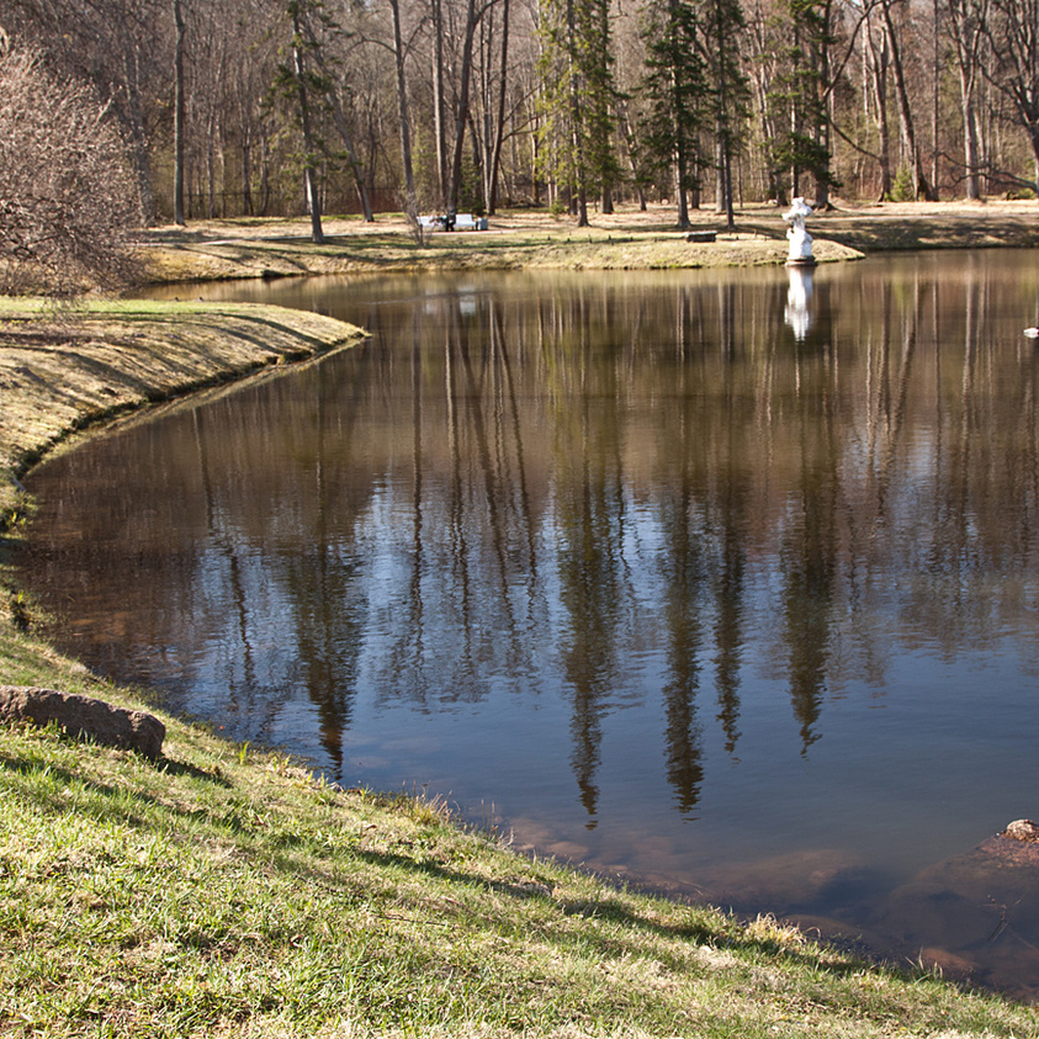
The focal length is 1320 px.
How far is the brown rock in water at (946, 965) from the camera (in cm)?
630.5
